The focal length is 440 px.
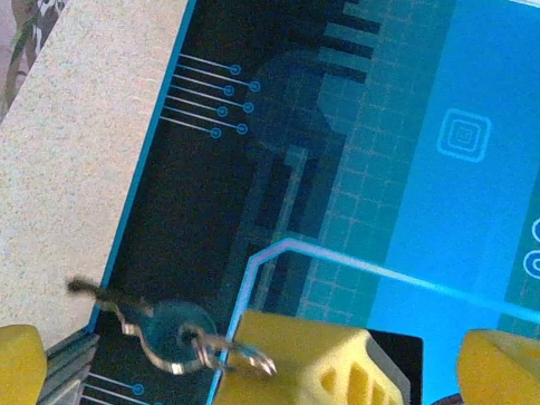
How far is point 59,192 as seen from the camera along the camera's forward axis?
1.382 ft

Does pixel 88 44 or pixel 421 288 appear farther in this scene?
pixel 421 288

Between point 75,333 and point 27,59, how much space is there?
1.732 feet

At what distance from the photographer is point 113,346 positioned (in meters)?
0.680

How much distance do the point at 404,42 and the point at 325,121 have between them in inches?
7.23

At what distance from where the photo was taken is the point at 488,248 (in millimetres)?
702

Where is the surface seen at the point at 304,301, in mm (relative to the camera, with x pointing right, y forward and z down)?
(53, 696, 157)

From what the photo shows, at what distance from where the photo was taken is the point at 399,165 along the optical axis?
2.321 feet

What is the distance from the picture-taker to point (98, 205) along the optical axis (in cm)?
53.1

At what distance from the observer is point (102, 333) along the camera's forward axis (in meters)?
0.680

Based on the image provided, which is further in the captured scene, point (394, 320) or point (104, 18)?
point (394, 320)

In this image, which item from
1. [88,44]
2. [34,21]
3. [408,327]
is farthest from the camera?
[408,327]

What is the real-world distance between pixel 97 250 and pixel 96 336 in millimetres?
184

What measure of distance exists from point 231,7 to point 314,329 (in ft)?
2.323

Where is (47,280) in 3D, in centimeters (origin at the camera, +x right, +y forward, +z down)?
(-23.8, 45.1, 8.4)

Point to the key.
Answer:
[154, 322]

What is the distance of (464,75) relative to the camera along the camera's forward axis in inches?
28.10

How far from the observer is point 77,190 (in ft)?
1.510
